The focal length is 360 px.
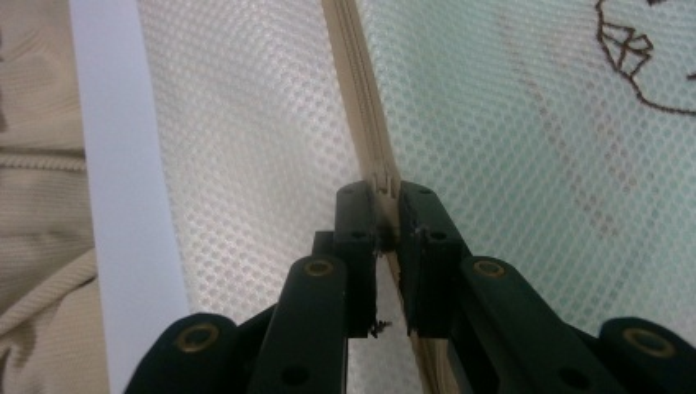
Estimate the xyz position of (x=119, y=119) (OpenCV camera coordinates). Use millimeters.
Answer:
(-108, -37, 168)

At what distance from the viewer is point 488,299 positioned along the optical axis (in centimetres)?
6.1

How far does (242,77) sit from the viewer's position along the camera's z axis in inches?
5.71

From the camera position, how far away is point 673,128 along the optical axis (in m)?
0.126

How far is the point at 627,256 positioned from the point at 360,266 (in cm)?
11.1

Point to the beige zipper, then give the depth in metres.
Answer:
[361,99], 0.120 metres

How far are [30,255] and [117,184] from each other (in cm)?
9.1

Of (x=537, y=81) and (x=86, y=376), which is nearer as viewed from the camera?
(x=537, y=81)

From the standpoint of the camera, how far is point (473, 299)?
63 millimetres

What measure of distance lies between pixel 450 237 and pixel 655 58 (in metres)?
0.123

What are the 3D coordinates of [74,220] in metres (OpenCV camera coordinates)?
(-0.162, 0.014, 0.211)

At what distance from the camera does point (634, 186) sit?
0.423ft

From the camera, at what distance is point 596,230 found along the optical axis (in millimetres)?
131

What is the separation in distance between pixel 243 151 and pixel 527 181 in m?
0.112

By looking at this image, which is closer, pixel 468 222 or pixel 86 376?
pixel 468 222

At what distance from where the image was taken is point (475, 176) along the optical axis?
0.136 meters

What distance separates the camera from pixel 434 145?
0.135 metres
